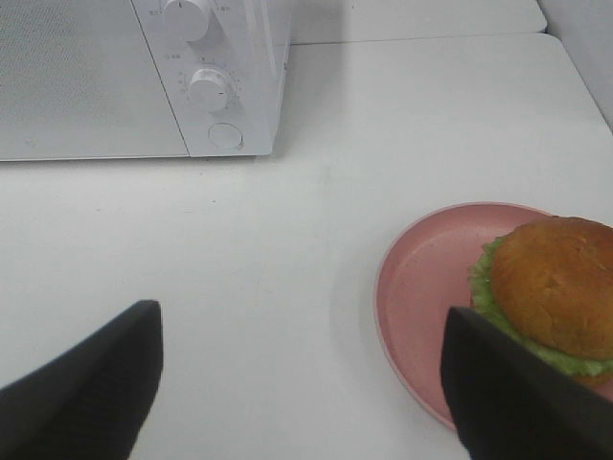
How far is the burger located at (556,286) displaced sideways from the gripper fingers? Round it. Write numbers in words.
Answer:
six inches to the right
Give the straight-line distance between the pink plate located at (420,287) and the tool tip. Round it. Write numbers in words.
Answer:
twelve inches
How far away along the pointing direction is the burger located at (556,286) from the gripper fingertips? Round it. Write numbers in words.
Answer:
six inches
